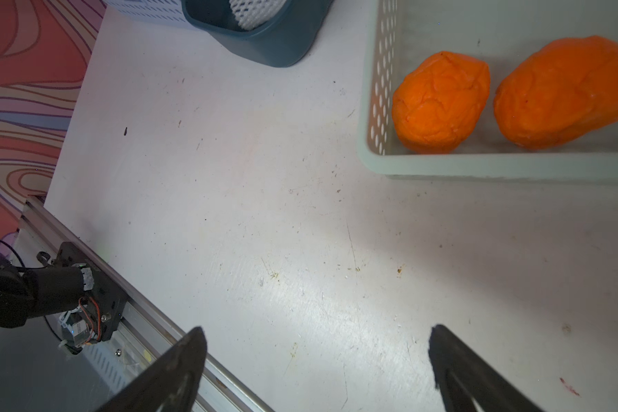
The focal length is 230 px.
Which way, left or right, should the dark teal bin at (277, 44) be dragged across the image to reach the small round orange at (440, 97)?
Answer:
Right
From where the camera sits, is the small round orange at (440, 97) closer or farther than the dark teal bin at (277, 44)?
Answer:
Closer
